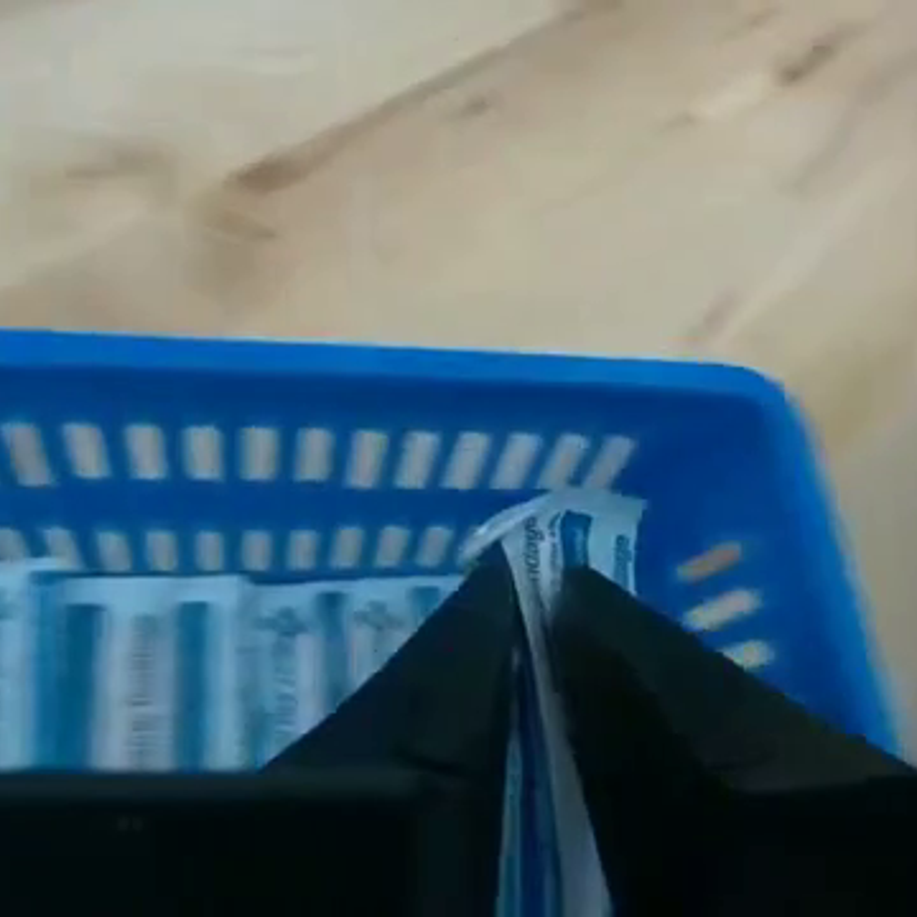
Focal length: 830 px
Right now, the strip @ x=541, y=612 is 0.006 m from the gripper tips.
